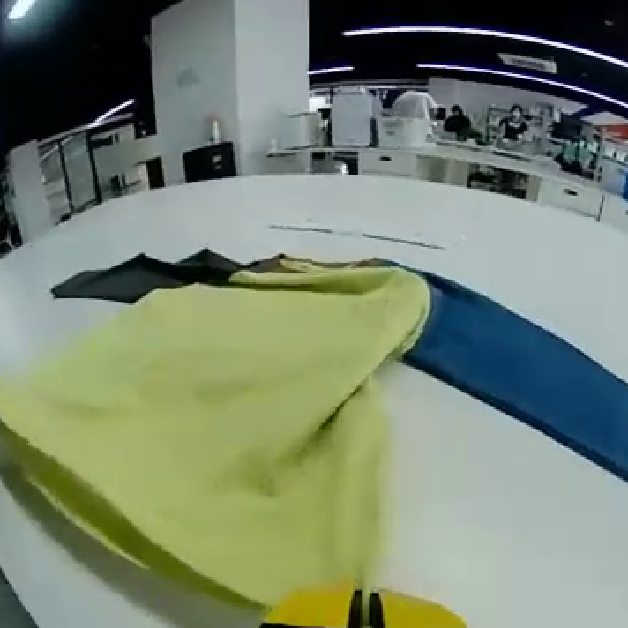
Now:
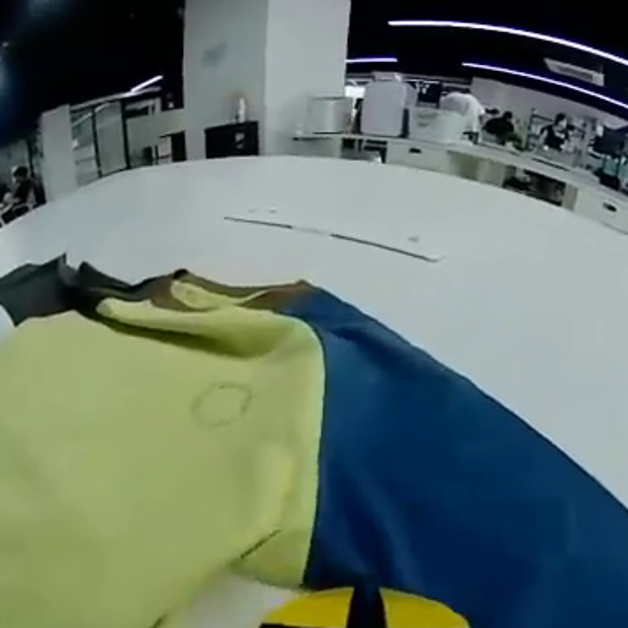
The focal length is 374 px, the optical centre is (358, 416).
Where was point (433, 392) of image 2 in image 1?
[465, 311]
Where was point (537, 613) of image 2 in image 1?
[548, 394]
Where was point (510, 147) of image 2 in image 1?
[472, 143]
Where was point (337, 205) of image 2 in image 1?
[353, 213]
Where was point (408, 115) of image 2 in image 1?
[375, 124]
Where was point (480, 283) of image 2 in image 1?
[474, 258]
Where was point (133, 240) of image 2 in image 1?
[193, 245]
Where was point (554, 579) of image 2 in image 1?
[552, 382]
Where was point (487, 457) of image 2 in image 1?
[503, 336]
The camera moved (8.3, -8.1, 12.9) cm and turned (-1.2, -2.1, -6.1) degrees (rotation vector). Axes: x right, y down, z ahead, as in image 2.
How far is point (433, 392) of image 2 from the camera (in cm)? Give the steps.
In image 1: (465, 311)
Lens distortion: too large to triangulate
Estimated depth ≈ 19.3 cm
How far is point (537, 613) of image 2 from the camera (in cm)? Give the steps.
In image 1: (548, 394)
Lens distortion: too large to triangulate
Estimated depth ≈ 11.6 cm
